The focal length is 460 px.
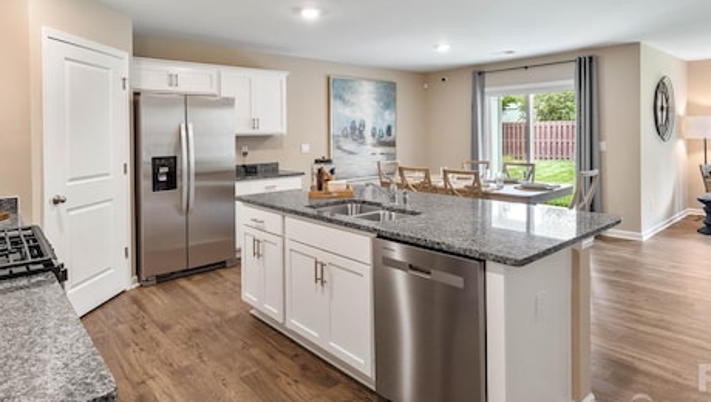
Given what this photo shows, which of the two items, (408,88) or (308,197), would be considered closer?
(308,197)

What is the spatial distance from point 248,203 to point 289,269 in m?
0.65

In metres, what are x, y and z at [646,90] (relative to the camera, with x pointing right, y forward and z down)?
(3.58, 5.51, -1.36)

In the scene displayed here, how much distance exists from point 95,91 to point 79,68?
0.21 m

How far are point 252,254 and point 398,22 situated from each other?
2541 millimetres

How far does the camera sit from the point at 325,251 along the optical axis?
8.52ft

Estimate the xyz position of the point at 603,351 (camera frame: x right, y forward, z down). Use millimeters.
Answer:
(1521, 2843, 918)

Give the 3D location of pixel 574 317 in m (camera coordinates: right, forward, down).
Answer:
(1.01, 2.14, 0.54)

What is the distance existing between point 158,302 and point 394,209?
2254 millimetres

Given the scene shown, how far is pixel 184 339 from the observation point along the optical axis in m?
3.14

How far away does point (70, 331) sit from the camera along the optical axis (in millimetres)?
1064

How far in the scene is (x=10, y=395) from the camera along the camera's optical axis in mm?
806

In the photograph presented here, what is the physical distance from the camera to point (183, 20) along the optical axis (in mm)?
4172

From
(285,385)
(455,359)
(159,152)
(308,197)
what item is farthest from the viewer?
(159,152)

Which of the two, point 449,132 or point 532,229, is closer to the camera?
point 532,229

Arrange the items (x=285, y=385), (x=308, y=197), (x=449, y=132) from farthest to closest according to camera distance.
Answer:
(x=449, y=132)
(x=308, y=197)
(x=285, y=385)

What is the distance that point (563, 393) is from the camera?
2115 mm

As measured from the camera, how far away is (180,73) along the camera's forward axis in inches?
185

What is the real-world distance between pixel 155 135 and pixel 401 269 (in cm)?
302

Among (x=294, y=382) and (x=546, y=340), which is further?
(x=294, y=382)

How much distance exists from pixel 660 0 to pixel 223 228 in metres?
4.45

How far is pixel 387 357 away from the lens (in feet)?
7.39

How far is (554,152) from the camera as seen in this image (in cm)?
657
